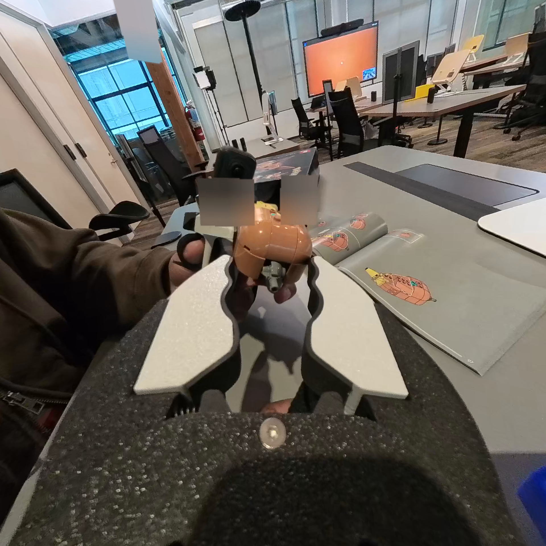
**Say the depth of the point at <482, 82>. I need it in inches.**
142.4 inches.

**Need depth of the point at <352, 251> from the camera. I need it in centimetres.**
32.6 centimetres.

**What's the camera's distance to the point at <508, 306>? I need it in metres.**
0.218 metres.

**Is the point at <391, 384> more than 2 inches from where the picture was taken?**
Yes.

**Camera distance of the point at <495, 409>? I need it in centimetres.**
16.2 centimetres.

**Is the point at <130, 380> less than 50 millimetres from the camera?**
No.

